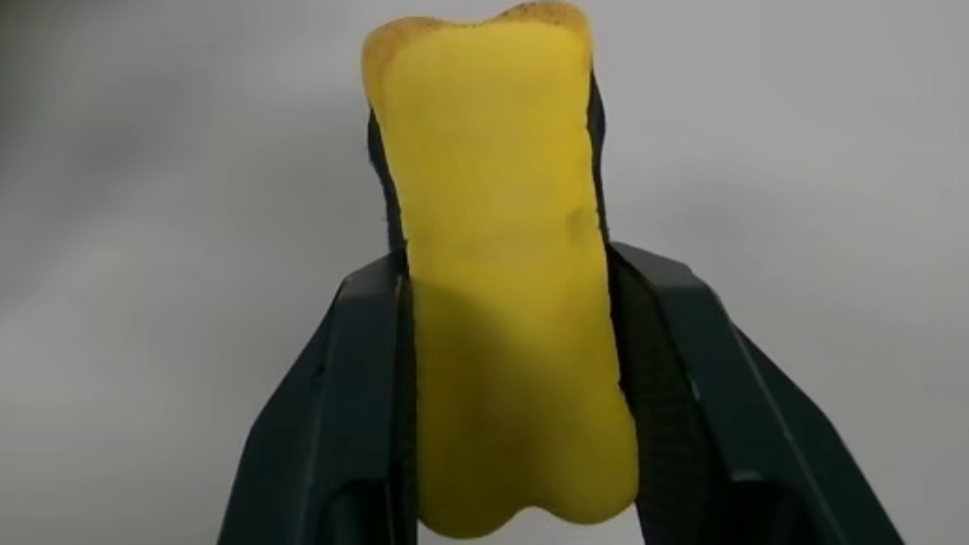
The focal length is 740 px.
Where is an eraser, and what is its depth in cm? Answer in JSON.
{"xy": [495, 134], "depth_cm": 9.0}
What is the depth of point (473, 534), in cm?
8.4
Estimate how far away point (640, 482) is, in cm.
8.2
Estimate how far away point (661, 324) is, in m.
0.076
